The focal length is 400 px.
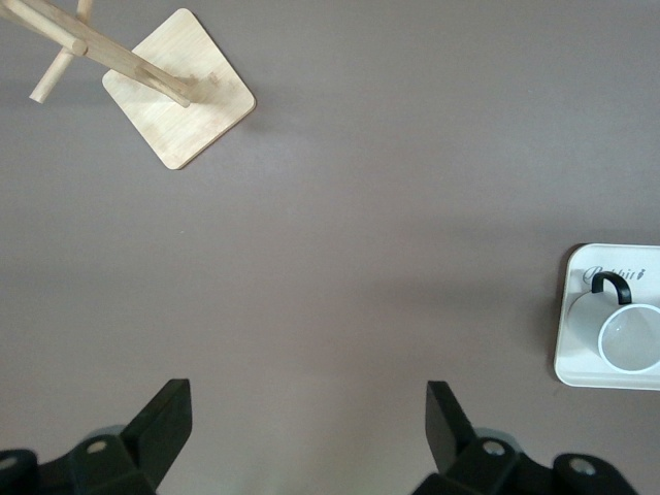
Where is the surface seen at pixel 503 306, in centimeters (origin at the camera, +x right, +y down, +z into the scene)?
(25.6, 8.3, 59.9)

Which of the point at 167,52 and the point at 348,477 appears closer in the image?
the point at 167,52

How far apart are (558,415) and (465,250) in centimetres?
31.0

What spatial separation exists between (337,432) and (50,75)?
23.38 inches

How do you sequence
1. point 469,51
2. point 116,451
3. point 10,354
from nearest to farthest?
point 116,451, point 469,51, point 10,354

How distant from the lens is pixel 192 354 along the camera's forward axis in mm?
630

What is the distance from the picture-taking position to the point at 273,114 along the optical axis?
22.14 inches

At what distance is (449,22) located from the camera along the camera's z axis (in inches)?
21.00

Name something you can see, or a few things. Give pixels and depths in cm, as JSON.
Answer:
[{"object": "tray", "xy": [564, 341], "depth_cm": 59.9}, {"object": "cup", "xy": [629, 335], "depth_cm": 58.4}]

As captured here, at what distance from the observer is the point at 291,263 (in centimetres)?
59.9

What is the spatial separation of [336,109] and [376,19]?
13.0 cm

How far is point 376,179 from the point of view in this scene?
57.3 cm

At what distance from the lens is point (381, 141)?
56.4 cm

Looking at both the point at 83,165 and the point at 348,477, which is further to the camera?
the point at 348,477

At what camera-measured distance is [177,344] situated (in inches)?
24.72

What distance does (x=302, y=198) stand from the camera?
581 mm

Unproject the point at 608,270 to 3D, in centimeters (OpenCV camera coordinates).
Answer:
(40.3, 2.8, 57.9)

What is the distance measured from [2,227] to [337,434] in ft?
2.01
